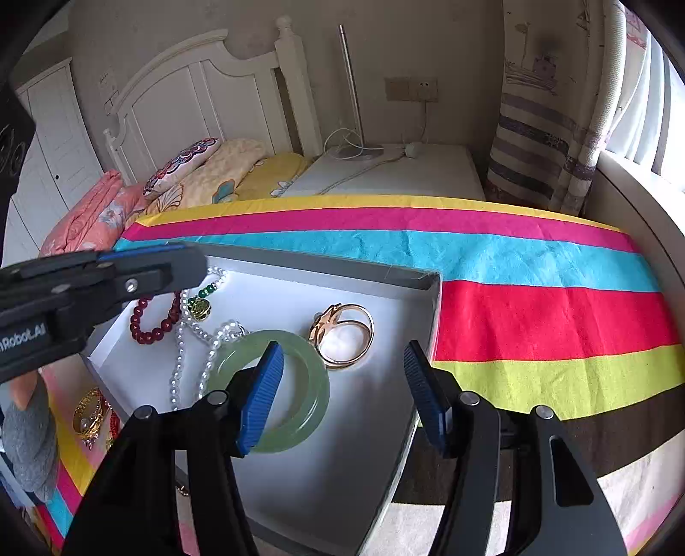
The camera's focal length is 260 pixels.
| d(the surface at (x=351, y=368), the surface at (x=387, y=84)) | 898 mm |
| camera-nearest of the surface at (x=360, y=461) and the surface at (x=170, y=249) | the surface at (x=170, y=249) |
| the surface at (x=387, y=84) vs the surface at (x=351, y=368) nearer | the surface at (x=351, y=368) |
| camera range to the surface at (x=147, y=276) | 81 mm |
| farther from viewpoint the surface at (x=530, y=387) vs the surface at (x=460, y=256) | the surface at (x=460, y=256) |
